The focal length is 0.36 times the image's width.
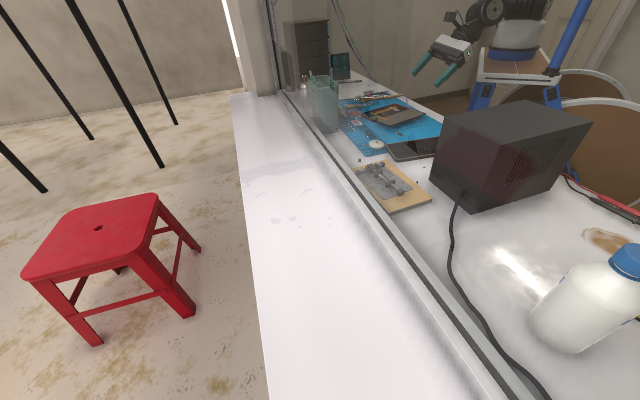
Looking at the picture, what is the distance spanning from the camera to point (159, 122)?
310.0 centimetres

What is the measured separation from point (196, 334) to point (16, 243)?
1533mm

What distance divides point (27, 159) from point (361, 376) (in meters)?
3.83

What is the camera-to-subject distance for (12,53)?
3061 millimetres

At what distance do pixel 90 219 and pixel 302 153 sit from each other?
96.9 cm

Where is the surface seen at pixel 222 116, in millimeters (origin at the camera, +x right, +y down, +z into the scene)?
(-1217, -1042, 3107)

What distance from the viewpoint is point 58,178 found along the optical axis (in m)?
2.20

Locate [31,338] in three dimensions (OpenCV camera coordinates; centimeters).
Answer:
(-128.9, 61.9, 111.3)

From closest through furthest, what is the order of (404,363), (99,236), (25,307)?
(404,363) → (99,236) → (25,307)

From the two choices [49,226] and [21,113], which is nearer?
[49,226]

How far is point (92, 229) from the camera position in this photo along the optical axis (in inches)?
38.31

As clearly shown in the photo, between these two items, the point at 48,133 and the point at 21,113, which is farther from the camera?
the point at 21,113

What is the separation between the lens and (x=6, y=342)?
1107 mm

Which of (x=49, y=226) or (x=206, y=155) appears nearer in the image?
(x=49, y=226)

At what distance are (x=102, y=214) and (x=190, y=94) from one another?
3.52 m

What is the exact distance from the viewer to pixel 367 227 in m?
0.46

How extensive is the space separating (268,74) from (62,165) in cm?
259.7

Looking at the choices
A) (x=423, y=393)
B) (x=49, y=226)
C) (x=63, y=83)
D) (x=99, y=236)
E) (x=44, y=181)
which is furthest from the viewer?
(x=63, y=83)

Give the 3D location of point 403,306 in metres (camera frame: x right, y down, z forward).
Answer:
(0.117, 0.150, 0.350)

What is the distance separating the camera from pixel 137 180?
208.2cm

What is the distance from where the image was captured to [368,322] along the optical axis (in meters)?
0.34

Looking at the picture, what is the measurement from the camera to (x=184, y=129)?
112.90 inches

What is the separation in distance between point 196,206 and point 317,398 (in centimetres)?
172.5
